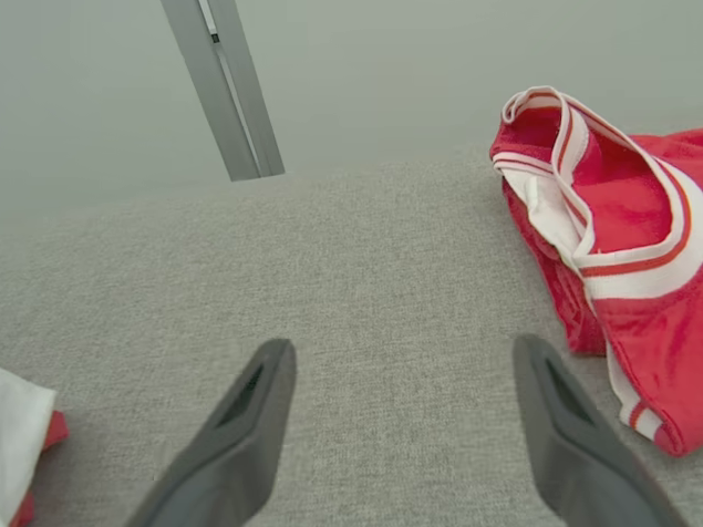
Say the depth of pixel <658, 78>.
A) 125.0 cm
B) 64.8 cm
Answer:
B) 64.8 cm
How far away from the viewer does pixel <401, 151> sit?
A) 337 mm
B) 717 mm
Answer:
B) 717 mm
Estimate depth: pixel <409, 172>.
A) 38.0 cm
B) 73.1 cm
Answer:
A) 38.0 cm
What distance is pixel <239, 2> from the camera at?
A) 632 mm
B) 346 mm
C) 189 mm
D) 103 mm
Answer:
A) 632 mm
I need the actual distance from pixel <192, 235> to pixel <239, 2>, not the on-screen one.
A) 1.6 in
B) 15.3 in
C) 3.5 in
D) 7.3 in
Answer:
B) 15.3 in
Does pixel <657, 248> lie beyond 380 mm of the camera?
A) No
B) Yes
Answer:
A) No
